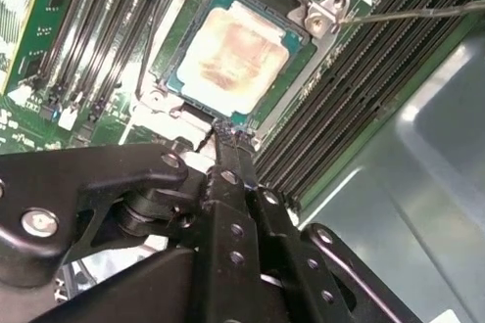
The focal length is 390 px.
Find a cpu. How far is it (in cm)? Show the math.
Location: (235, 55)
Edges: (206, 105), (260, 16)
Apparent size = sqrt((260 - 206)**2 + (105 - 16)**2) = 104 px
Actual size ~ 4.8 cm
Distance from the camera = focal length * actual size / apparent size = 390 * 4.8 / 104 = 18.0 cm
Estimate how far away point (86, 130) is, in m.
0.212
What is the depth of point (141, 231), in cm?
10.8
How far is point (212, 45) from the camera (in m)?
0.178
